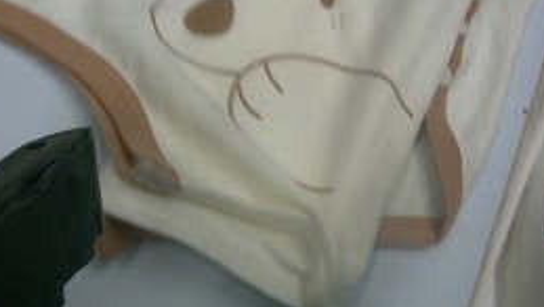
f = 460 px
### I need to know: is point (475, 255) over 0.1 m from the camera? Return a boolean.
True

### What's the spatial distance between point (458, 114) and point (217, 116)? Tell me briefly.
Roughly 0.097 m.

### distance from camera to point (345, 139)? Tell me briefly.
0.171 m from the camera.

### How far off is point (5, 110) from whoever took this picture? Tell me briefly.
Point (5, 110) sits about 0.164 m away.

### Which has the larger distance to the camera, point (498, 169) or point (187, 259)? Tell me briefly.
Point (498, 169), it's more distant.

